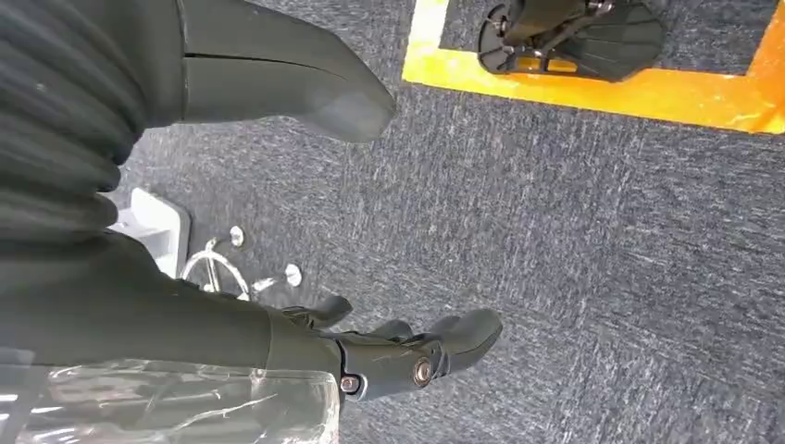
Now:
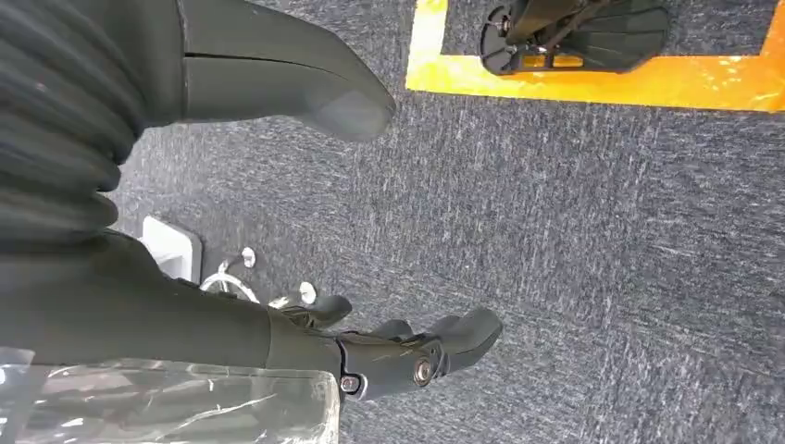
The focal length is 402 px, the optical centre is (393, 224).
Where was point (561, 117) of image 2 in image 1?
[552, 121]
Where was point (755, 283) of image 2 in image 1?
[721, 295]
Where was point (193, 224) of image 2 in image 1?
[183, 199]
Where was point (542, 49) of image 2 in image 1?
[538, 53]
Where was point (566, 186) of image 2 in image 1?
[551, 189]
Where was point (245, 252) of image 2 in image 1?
[234, 230]
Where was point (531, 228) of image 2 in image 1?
[515, 227]
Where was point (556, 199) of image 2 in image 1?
[541, 201]
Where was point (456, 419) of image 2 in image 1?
[430, 406]
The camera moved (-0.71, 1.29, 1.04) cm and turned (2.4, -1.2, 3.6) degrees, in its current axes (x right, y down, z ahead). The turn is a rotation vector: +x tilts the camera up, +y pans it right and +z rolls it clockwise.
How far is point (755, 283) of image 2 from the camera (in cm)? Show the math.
Same point in image 1: (721, 295)
Lens distortion: small
Corrected for the turn = (721, 295) rotated by (-2.4, 1.2, -3.6) degrees = (742, 292)
Parallax in x = 742 - 755 = -13 px
Pixels from centre = 742 - 393 = 349 px
Depth = (focal length * move right - pixels from centre * move ahead) / parallax = (402 * (-0.71) - 349 * 1.04) / (-13) = (-285.42 - 362.96) / (-13) = -648.38 / (-13) = 49.9 cm
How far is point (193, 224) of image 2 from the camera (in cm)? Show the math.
Same point in image 1: (183, 199)
Lens distortion: small
Corrected for the turn = (183, 199) rotated by (-2.4, 1.2, -3.6) degrees = (193, 229)
Parallax in y = 229 - 224 = 5 px, too small to triangulate
Estimated depth ≈ 117.9 cm
